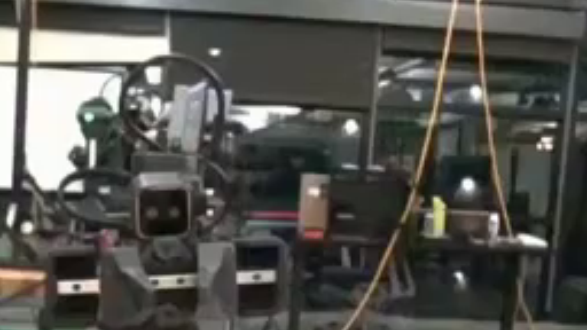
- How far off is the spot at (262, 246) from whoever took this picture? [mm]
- Its depth is about 596 mm.
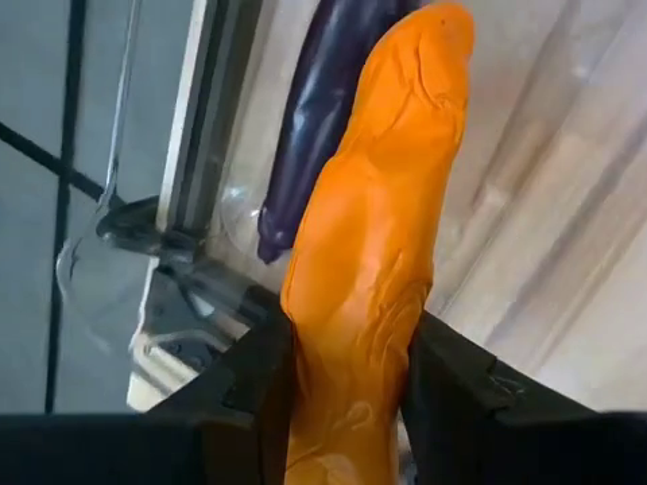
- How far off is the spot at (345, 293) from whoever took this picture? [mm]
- Its depth is about 87 mm.
